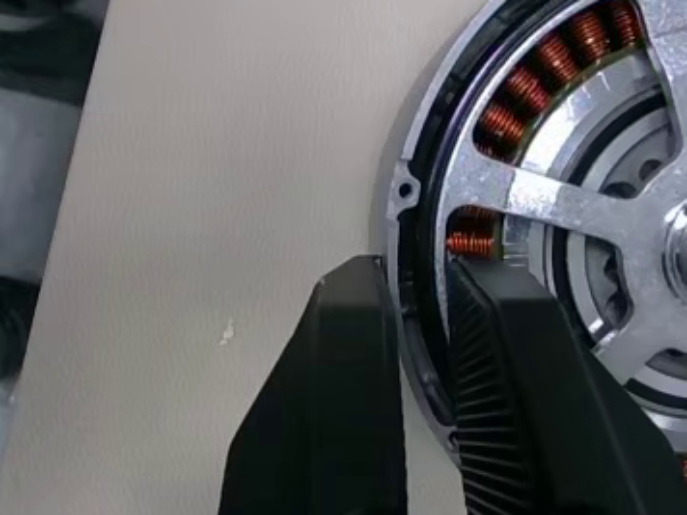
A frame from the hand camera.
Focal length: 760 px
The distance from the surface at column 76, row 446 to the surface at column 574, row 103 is 0.111m.
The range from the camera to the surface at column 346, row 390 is 0.069m.
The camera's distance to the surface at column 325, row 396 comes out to 0.068m.
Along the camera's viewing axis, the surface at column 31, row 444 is 0.146m out.
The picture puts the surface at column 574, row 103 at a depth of 0.129m.
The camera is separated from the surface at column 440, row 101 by 0.135m.
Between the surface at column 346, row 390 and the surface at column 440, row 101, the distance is 0.079m.
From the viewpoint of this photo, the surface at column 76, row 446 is 0.147m away.
